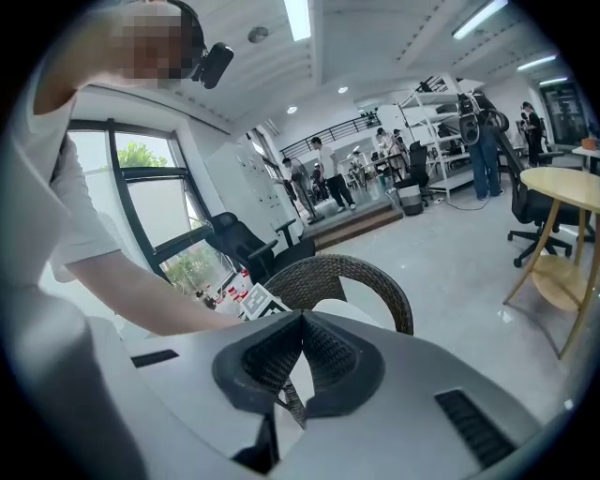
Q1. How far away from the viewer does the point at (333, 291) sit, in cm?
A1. 54.1

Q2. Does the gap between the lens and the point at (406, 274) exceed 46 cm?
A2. yes

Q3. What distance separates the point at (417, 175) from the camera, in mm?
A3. 1962

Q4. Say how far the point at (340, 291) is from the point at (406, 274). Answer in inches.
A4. 36.6

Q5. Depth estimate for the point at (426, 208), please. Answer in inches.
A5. 74.5

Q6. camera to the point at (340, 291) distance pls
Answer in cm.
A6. 53.6

